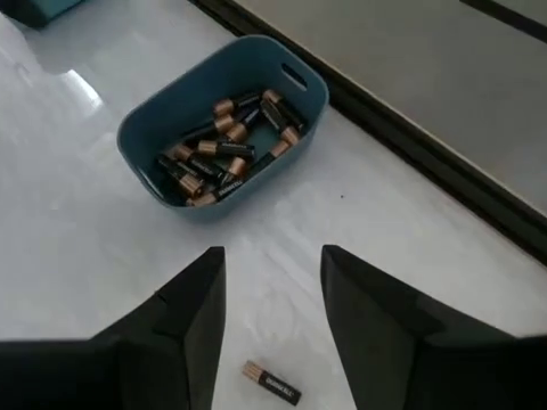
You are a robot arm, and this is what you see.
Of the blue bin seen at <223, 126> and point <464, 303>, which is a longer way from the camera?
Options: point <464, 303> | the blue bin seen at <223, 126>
the blue bin seen at <223, 126>
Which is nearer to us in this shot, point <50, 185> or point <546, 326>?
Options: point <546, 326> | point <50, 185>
point <546, 326>
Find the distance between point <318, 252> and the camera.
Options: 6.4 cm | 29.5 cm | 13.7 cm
29.5 cm
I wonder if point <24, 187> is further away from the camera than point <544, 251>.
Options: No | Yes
Yes
